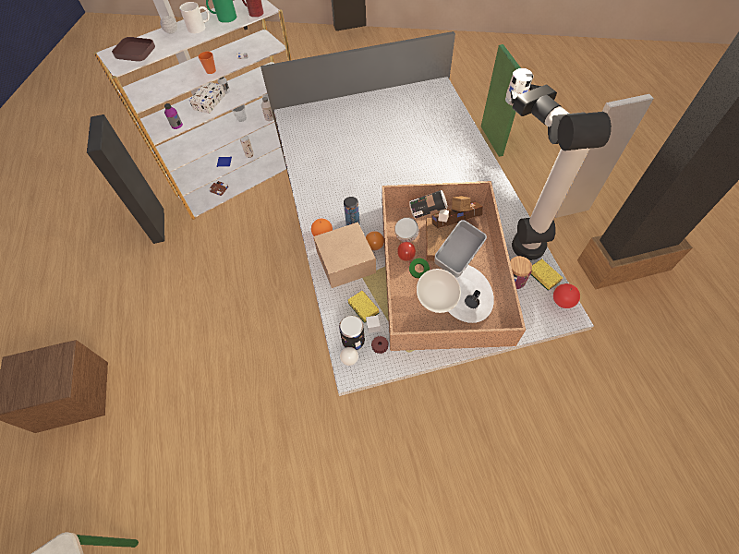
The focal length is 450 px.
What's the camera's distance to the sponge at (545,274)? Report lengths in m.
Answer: 1.54
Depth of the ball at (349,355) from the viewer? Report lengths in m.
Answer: 1.37
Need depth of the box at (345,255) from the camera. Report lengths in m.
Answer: 1.52
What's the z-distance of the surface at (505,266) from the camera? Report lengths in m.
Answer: 1.48
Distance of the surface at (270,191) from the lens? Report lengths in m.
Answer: 2.82
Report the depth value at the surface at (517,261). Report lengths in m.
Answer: 1.49
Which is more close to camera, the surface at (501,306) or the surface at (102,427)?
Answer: surface at (501,306)
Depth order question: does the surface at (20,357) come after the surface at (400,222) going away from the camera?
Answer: Yep.
